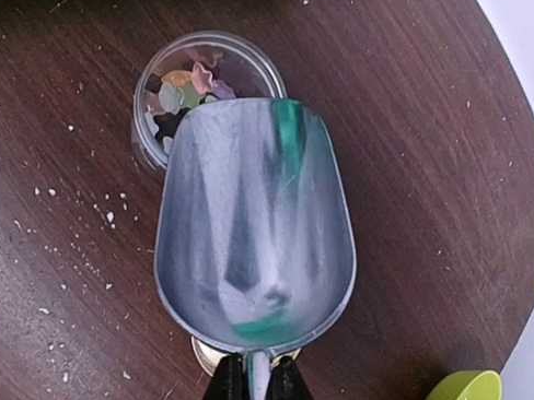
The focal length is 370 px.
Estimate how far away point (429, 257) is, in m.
0.323
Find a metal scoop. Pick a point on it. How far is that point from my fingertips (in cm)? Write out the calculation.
Where the fingertips would meet: at (257, 370), depth ≈ 9.2 cm
Metal scoop: at (254, 268), depth ≈ 10.0 cm
Ahead = object depth - fingertip depth = 10.0 - 9.2 = 0.8 cm
Right of the fingertips ≈ -0.1 cm
Down from the fingertips ≈ -2.8 cm
Straight-line distance = √(ahead² + right² + down²) = √(0.8² + (-0.1)² + (-2.8)²) = 2.9 cm
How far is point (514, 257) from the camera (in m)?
0.391
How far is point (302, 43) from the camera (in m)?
0.287
